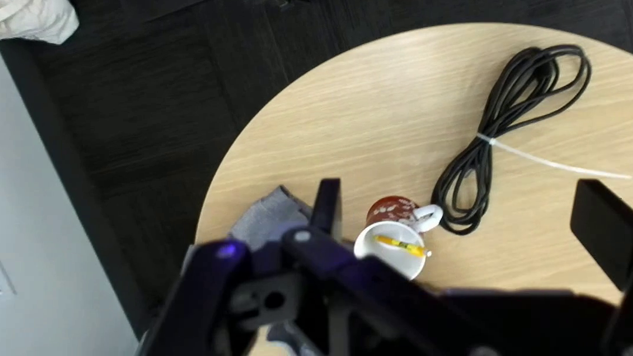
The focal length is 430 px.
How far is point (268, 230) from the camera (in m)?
0.670
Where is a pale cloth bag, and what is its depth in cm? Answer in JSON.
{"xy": [36, 16], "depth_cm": 154.6}
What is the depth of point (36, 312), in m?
1.544
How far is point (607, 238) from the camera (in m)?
0.135
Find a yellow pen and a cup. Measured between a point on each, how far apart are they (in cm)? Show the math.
Yellow pen: pixel (417, 251), depth ~ 56.2 cm
Cup: pixel (398, 220), depth ~ 56.4 cm
Gap across the image ~ 4.7 cm
Depth gap = 56.4 - 56.2 = 0.2 cm
Total distance = sqrt(gap across the image**2 + depth gap**2) = sqrt(4.7**2 + 0.2**2) = 4.7 cm
